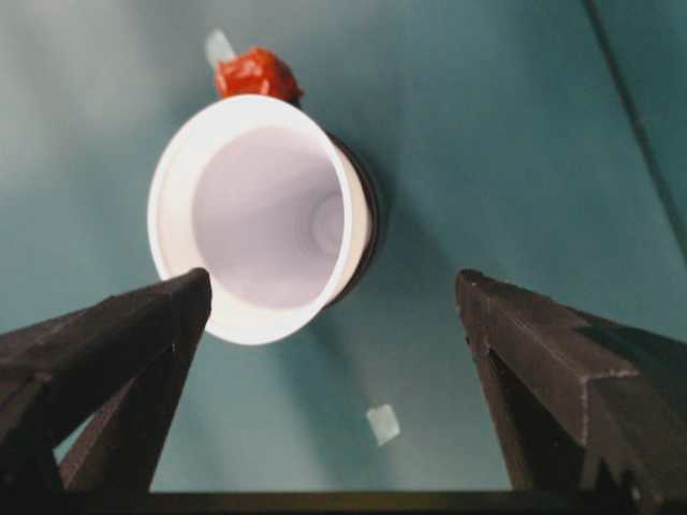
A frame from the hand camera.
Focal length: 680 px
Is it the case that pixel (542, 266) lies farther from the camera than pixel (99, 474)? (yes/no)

yes

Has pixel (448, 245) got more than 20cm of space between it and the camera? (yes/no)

yes

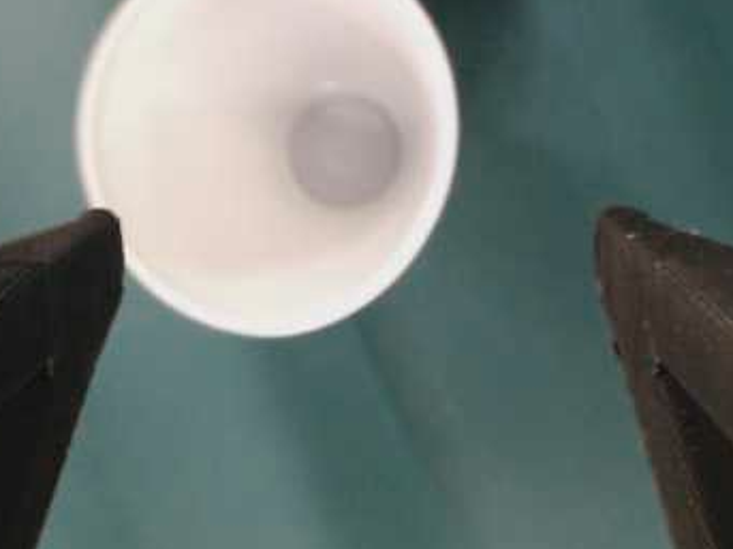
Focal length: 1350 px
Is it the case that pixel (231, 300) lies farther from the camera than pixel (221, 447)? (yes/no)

no

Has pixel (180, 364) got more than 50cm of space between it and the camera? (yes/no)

no

